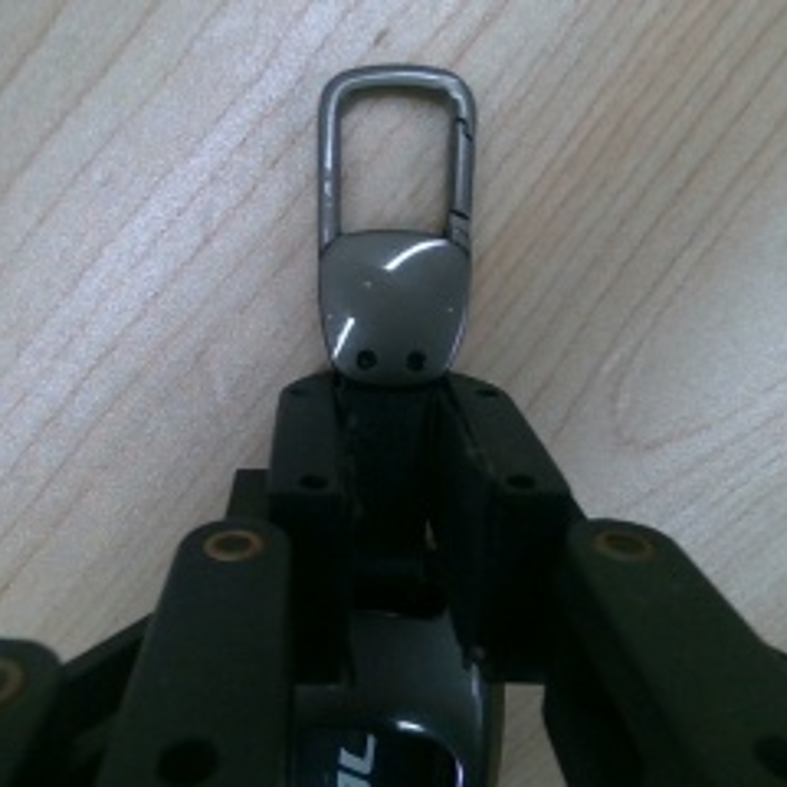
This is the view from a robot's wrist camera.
Give me the depth of the metal carabiner keychain @ (395, 270). Answer in millimeters. Roughly is fine. Just the number.
Answer:
83
For a 10 mm opening, is the metal carabiner keychain @ (395, 270) narrow enough? Yes or no?
Answer:
No.
